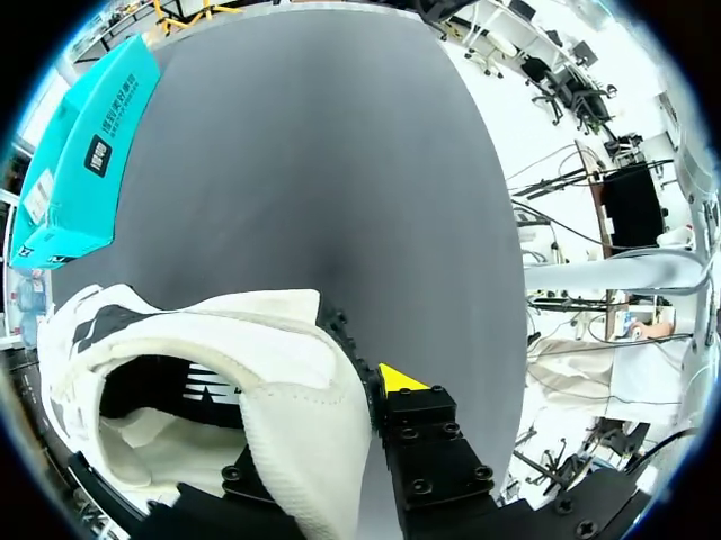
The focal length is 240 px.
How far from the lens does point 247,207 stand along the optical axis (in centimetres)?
26.9

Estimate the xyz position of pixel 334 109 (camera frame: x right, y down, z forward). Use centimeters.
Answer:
(-3.7, -25.3, 29.7)

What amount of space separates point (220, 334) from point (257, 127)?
1.073ft

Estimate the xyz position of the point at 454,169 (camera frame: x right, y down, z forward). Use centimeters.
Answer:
(15.3, -17.0, 33.0)

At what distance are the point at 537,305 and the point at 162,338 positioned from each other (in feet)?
4.14

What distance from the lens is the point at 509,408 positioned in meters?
0.34

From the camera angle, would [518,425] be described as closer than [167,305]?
No

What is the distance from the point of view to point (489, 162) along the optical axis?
0.35m

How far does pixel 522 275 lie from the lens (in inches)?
13.76

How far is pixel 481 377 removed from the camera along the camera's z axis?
1.070ft

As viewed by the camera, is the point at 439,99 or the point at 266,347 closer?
the point at 266,347

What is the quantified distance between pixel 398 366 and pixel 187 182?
38.8cm

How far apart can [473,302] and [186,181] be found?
17.89 inches

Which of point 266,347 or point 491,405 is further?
point 491,405

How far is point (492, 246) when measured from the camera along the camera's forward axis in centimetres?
33.7

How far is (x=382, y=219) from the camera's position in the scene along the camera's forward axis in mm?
303

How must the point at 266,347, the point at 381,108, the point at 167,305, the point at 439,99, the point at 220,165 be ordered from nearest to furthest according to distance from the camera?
the point at 266,347 → the point at 167,305 → the point at 220,165 → the point at 381,108 → the point at 439,99

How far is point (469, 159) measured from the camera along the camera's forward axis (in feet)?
1.11

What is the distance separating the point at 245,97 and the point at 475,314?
0.50 meters

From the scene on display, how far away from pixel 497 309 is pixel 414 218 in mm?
201

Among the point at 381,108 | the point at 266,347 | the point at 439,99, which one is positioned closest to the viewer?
the point at 266,347

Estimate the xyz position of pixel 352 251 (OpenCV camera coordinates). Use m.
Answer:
(-0.008, -0.030, 0.293)

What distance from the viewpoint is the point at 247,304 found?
0.363ft
